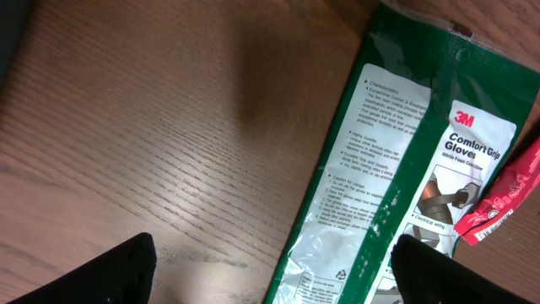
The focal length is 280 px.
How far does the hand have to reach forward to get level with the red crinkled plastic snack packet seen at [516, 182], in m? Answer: Approximately 0.100 m
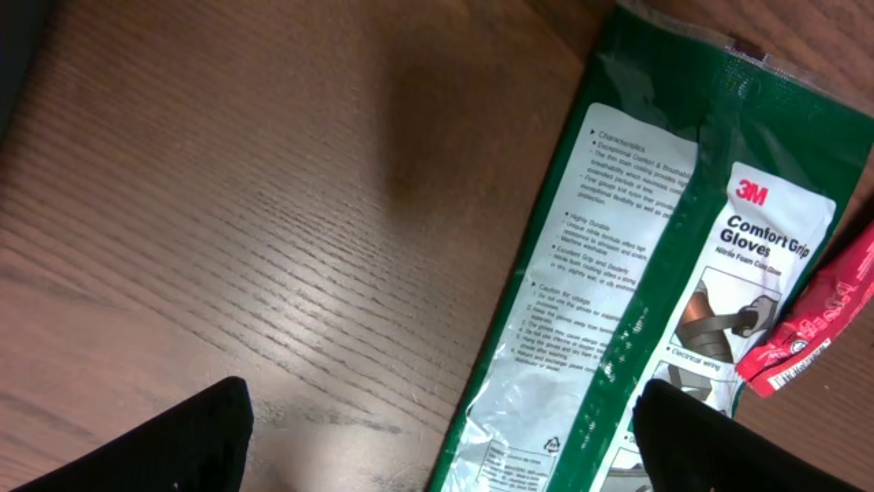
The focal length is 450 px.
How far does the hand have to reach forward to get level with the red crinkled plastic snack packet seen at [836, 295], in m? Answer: Approximately 0.101 m
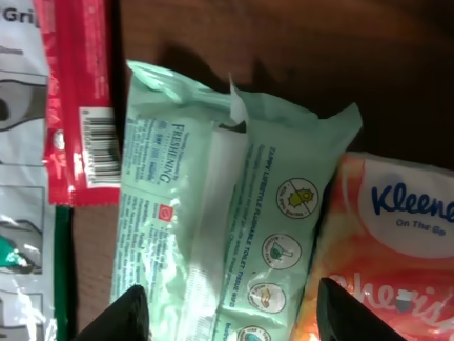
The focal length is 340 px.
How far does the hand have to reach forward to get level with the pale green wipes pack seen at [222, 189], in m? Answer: Approximately 0.028 m
